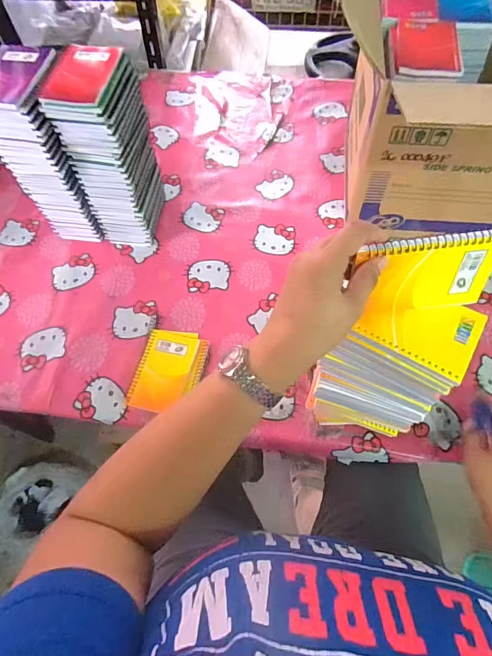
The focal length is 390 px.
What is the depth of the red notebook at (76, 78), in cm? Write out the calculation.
Endpoints: (39, 98), (124, 53)
Real span ≈ 13.6 cm
Span in the image = √((124 - 39)² + (98 - 53)²) = 96 px
Depth = focal length × real span / span in the image = 390 × 13.6 / 96 = 55.2 cm
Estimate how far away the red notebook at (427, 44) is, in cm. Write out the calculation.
Endpoints: (392, 48), (459, 48)
Real span ≈ 9.3 cm
Span in the image = 459 - 392 = 67 px
Depth = focal length × real span / span in the image = 390 × 9.3 / 67 = 54.1 cm
